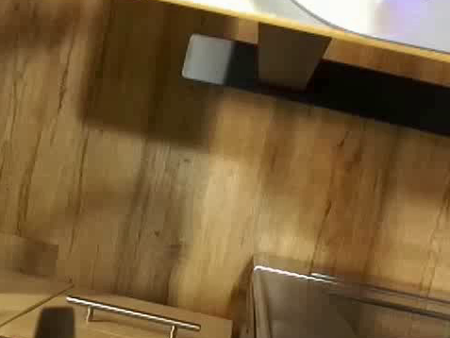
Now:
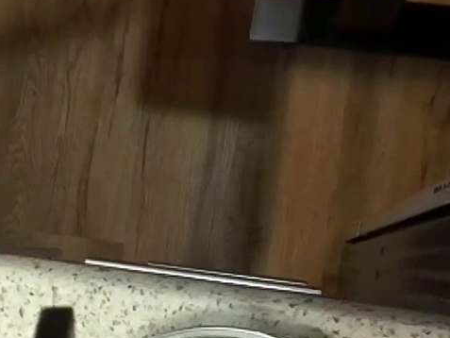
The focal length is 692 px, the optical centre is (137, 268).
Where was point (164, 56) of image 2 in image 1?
[106, 76]
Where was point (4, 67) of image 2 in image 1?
out of view
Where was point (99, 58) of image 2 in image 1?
[45, 71]
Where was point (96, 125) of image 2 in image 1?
[39, 134]
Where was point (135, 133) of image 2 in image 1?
[75, 146]
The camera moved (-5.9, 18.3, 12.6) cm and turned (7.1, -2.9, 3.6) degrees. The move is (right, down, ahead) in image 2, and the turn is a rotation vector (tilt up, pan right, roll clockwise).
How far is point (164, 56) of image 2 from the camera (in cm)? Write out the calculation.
Match in image 1: (106, 76)
Lens distortion: small
With the camera's turn undone = (106, 76) rotated by (-7.1, 2.9, -3.6) degrees = (132, 167)
Disparity in y = 167 - 56 = 111 px
Pixels from centre = 167 - 268 = -101 px
Depth = (focal length * move down - pixels from centre * move ahead) / disparity = (692 * 18.3 - (-101) * 12.6) / 111 = (12663.6 - (-1272.6)) / 111 = 13936.2 / 111 = 125.6 cm
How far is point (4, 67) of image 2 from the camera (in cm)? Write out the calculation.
Match in image 1: out of view, so can't triangulate
Depth: about 132.2 cm
